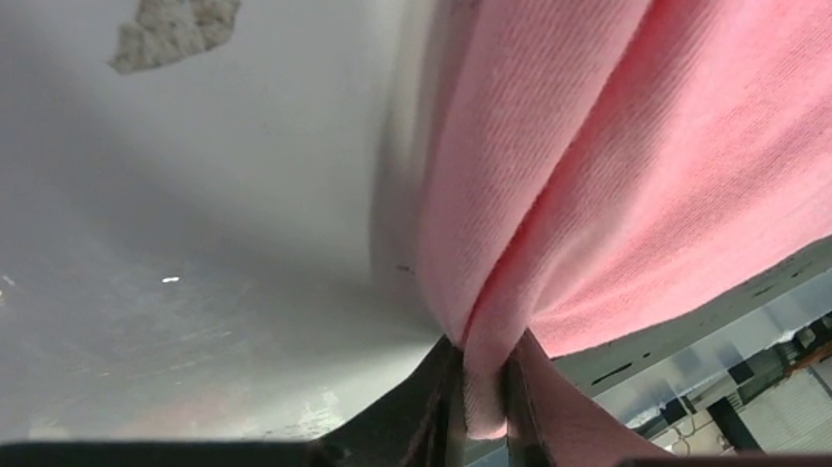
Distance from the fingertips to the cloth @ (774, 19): 0.092 m.
